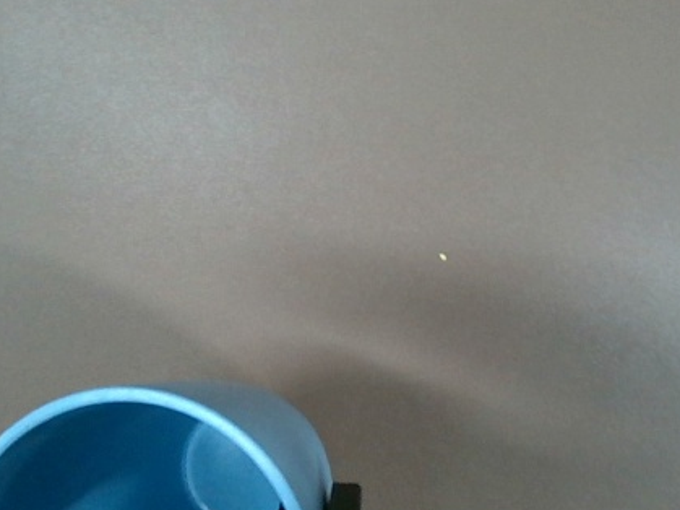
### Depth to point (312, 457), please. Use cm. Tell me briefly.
The distance from the camera to point (312, 457) is 16.3 cm.

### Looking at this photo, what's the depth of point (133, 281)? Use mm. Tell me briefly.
From where the picture was taken, point (133, 281) is about 260 mm away.

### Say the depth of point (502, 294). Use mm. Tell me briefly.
The distance from the camera to point (502, 294) is 260 mm.

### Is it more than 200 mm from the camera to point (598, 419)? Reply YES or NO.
YES

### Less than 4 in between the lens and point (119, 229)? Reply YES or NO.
NO

